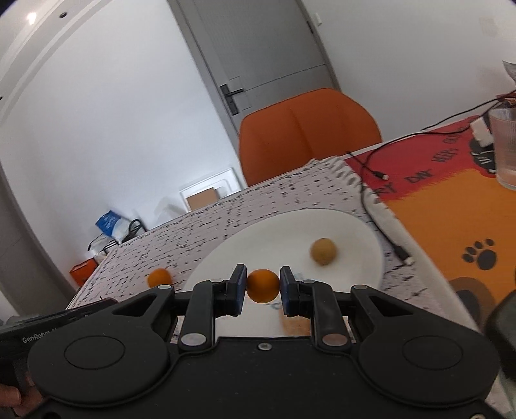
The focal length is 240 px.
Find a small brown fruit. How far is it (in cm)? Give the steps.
Position in the image: (323, 251)
Opposite edges: (314, 261), (333, 242)
Size in pixels = √((333 − 314)² + (261 − 242)²) = 27 px
Real size ≈ 2.7 cm
Distance from the camera = focal length × real size / size in pixels = 240 × 2.7 / 27 = 24.0 cm
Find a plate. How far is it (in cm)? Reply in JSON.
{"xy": [284, 232], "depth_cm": 28.8}
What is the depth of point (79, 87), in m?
1.35
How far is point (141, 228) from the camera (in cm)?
186.7
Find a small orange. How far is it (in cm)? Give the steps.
Position in the image: (263, 285)
Opposite edges: (262, 268), (262, 303)
Size in pixels = 303 − 268 = 35 px
Real size ≈ 1.9 cm
Distance from the camera = focal length × real size / size in pixels = 240 × 1.9 / 35 = 13.0 cm
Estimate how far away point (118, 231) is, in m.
1.71
